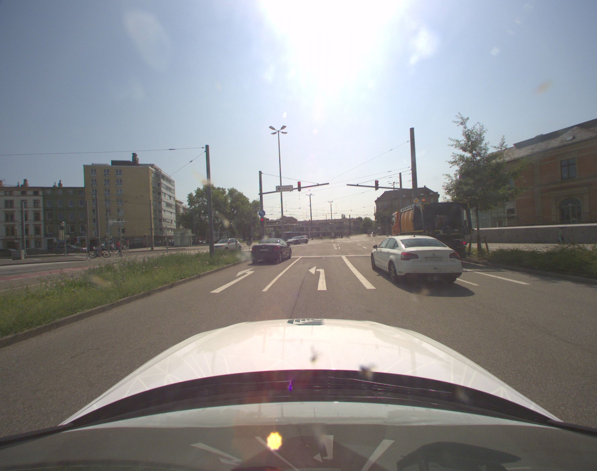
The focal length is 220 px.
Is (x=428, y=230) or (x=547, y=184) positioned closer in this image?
(x=428, y=230)

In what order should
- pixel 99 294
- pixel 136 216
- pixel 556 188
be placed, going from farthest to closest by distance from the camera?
pixel 136 216 → pixel 556 188 → pixel 99 294

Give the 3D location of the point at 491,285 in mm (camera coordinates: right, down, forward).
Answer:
(5259, 1419, 6230)

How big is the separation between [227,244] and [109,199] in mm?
58797

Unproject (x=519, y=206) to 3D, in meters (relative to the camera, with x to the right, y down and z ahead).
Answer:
(31.37, -3.95, 32.40)

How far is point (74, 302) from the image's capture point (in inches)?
172

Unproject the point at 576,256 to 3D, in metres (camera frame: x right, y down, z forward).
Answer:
(8.66, 0.70, 7.07)

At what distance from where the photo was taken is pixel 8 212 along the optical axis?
56.5 meters

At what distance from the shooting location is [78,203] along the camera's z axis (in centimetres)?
5982

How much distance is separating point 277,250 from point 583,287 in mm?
10997

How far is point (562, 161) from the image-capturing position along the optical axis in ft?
91.6

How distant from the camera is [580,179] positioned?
26469 millimetres

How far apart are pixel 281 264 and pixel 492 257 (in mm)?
10151

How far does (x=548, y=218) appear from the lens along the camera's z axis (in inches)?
1150

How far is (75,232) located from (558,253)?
86429 mm

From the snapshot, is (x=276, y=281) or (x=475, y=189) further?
(x=475, y=189)

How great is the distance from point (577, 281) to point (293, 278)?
8.45 metres

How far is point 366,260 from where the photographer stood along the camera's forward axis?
1306cm

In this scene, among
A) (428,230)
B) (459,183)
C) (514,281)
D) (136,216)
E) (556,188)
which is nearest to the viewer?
(514,281)

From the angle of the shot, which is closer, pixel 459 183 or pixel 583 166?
pixel 459 183

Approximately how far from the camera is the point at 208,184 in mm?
13646

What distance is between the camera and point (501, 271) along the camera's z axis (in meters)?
8.32

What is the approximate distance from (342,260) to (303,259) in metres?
2.43
